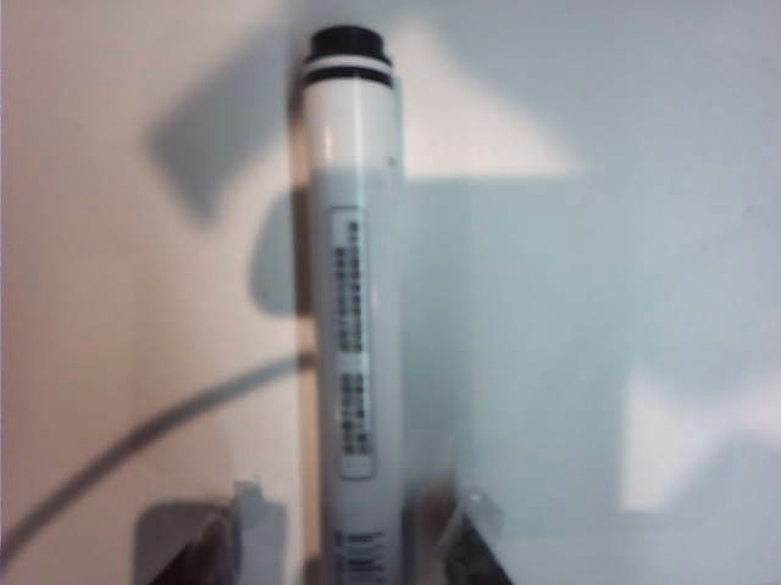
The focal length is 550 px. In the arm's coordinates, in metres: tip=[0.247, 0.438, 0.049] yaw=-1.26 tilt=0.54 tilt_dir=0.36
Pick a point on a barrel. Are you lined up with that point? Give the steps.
Barrel: at (356, 366)
Going straight down, the gripper lands at: (345, 506)
Offset right in the picture ≈ 0.003 m
Offset up in the picture ≈ 0.024 m
Picture right, in the arm's axes = (cos(yaw), sin(yaw)) = (cos(-1.26), sin(-1.26)) = (0.306, -0.952)
Picture up, in the arm's axes = (-sin(yaw), cos(yaw)) = (0.952, 0.306)
Move = offset right × picture right + offset up × picture up = 0.003 × (0.306, -0.952) + 0.024 × (0.952, 0.306) = (0.024, 0.004) m
New position = tip + move = (0.247, 0.438) + (0.024, 0.004) = (0.271, 0.442) m
Length of the move = √(0.024² + 0.004²) = 0.024 m
Lined up (within 0.02 m)? 0.024 ≥ 0.02, so no
